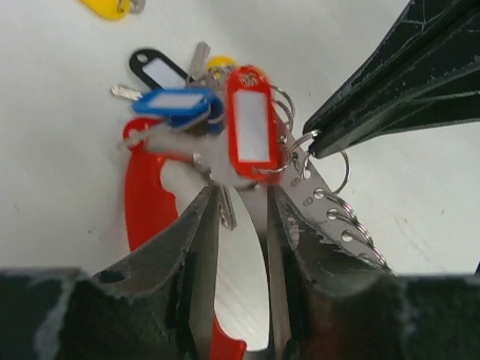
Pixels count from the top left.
### Does the red handle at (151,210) appear somewhere other than right of the photo's centre?
Yes

### If you ran np.fliplr on the photo, which side would the red handle appear on, right or left?
Right

